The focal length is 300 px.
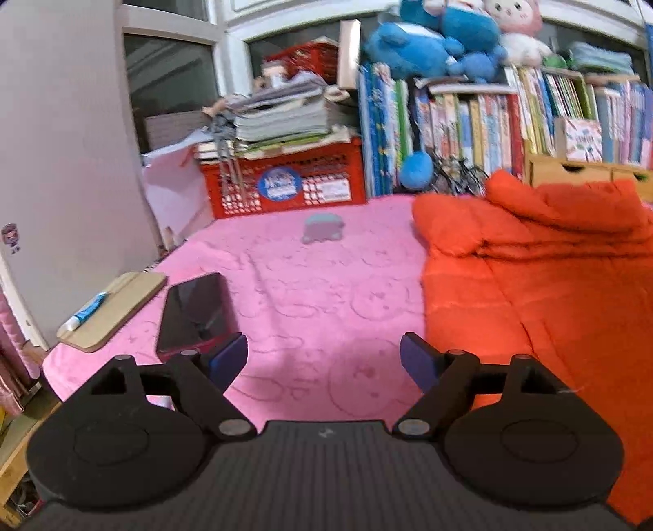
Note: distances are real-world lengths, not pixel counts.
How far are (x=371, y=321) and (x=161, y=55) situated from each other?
71.5 centimetres

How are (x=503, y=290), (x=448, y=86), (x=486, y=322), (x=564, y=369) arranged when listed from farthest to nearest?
(x=448, y=86) → (x=503, y=290) → (x=486, y=322) → (x=564, y=369)

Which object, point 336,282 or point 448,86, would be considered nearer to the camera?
point 336,282

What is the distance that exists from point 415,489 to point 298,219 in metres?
0.55

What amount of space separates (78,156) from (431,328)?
1.810ft

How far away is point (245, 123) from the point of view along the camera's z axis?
22.16 inches

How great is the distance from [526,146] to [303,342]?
0.59 meters

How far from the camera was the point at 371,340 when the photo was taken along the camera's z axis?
0.24m

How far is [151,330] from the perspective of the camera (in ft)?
0.98

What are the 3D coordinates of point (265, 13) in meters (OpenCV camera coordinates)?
(-0.174, -0.716, 0.638)

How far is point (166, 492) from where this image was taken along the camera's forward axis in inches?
1.46

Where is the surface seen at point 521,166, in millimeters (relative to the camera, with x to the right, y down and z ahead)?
(413, -208, 525)

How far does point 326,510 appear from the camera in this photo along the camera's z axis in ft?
0.12

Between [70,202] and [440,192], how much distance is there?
67.0 cm

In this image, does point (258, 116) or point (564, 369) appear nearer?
point (564, 369)

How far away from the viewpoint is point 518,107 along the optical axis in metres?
0.47

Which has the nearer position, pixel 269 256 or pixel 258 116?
pixel 269 256

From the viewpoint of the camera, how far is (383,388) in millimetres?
197

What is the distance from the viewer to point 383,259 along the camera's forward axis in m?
0.37

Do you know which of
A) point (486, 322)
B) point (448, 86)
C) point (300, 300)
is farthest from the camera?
point (448, 86)

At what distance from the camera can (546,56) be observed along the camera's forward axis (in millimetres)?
445

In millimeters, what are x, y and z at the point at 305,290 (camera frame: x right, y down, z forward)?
(-22, 28, 334)

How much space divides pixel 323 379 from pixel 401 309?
105mm
